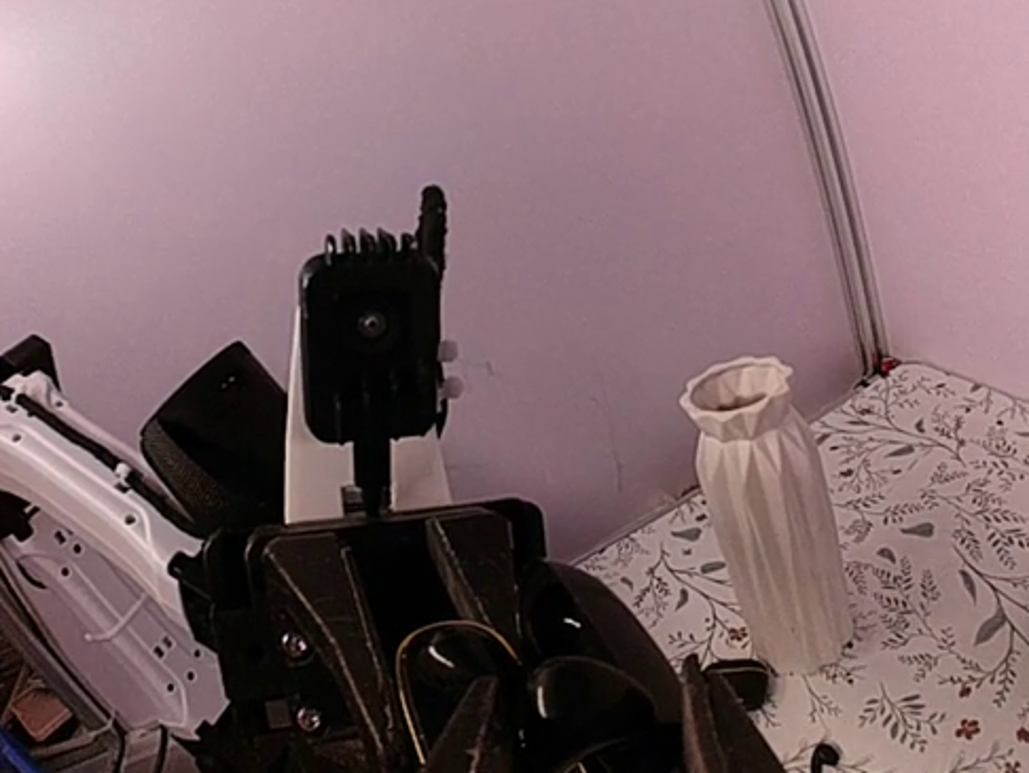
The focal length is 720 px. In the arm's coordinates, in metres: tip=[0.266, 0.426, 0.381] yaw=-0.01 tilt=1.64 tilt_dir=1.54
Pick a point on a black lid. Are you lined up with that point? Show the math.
Black lid: at (629, 699)
Where the gripper would land if lowered vertically: (610, 726)
Offset right in the image: about 0.004 m
Offset up in the image: about 0.003 m
Image right, in the arm's axes = (cos(yaw), sin(yaw)) = (cos(-0.01), sin(-0.01)) = (1.000, -0.010)
Image up, in the arm's axes = (-sin(yaw), cos(yaw)) = (0.010, 1.000)
Move = offset right * image right + offset up * image up = 0.004 * (1.000, -0.010) + 0.003 * (0.010, 1.000) = (0.004, 0.003) m
Goal = tip + move = (0.266, 0.426) + (0.004, 0.003) = (0.270, 0.429) m
Length of the move = sqrt(0.004^2 + 0.003^2) = 0.005 m
Lined up (within 0.02 m)? 0.005 < 0.02, so yes
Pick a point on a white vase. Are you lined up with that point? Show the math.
White vase: at (775, 509)
Where the gripper would land if lowered vertically: (610, 726)
Offset right in the image: about 0.049 m
Offset up in the image: about 0.288 m
Image right, in the arm's axes = (cos(yaw), sin(yaw)) = (cos(-0.01), sin(-0.01)) = (1.000, -0.010)
Image up, in the arm's axes = (-sin(yaw), cos(yaw)) = (0.010, 1.000)
Move = offset right * image right + offset up * image up = 0.049 * (1.000, -0.010) + 0.288 * (0.010, 1.000) = (0.052, 0.288) m
Goal = tip + move = (0.266, 0.426) + (0.052, 0.288) = (0.318, 0.714) m
Length of the move = sqrt(0.052^2 + 0.288^2) = 0.293 m
Lined up (within 0.02 m)? 0.293 >= 0.02, so no
